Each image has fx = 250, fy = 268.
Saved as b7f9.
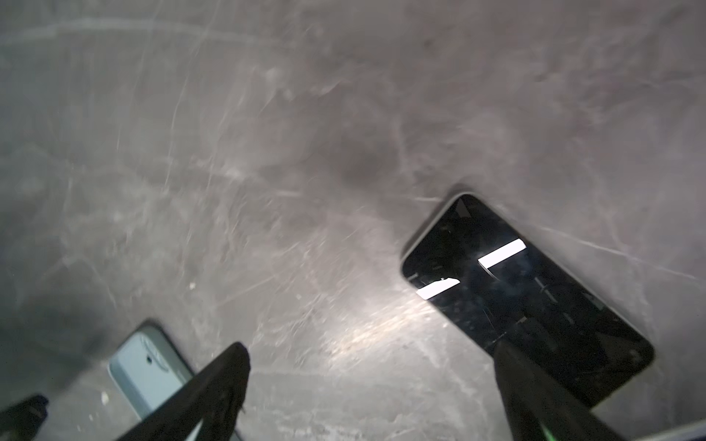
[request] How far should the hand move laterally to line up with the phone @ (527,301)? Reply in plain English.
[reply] Should be 4.0 inches right.
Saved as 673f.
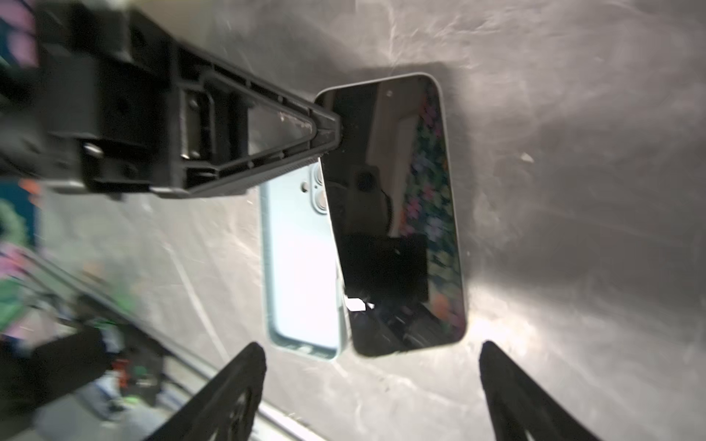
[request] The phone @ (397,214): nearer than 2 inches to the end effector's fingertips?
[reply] Nope
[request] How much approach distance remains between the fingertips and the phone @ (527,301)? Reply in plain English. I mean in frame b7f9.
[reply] Roughly 2.1 inches ahead of the tips.
